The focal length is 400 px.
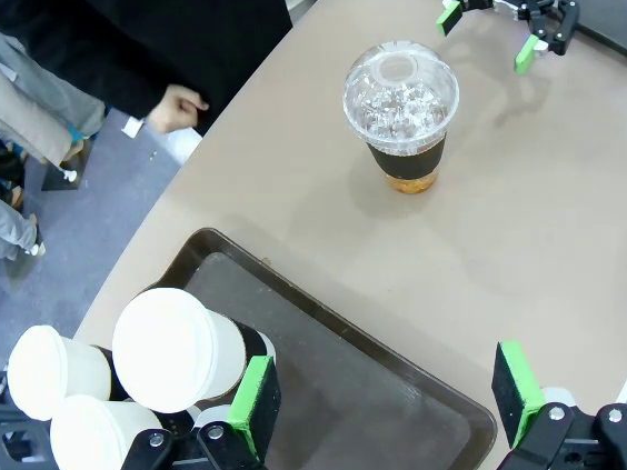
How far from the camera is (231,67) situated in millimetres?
574

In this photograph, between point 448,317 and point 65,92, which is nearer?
point 448,317

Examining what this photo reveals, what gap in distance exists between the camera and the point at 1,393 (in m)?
1.53

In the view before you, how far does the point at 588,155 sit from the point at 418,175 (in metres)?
0.22

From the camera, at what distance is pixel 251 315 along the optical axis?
432mm

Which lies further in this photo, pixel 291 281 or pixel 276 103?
pixel 276 103

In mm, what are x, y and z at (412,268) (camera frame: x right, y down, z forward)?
(101, 34, 402)

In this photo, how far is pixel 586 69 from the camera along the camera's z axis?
0.41m

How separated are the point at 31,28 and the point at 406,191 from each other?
0.52m

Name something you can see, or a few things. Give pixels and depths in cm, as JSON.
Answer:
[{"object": "white paper cups", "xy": [176, 346], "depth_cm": 25.9}, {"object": "dome-lidded cup", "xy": [402, 108], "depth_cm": 27.9}]

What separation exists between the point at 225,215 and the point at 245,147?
9.2cm

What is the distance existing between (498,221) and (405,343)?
0.523 ft

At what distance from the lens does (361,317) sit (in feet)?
1.32

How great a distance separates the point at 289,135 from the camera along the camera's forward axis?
48.7 cm

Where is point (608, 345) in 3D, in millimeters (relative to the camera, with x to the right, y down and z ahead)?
(298, 112, 320)

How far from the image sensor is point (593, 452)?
0.07 metres

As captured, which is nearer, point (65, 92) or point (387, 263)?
point (387, 263)

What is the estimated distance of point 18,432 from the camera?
1.38 m
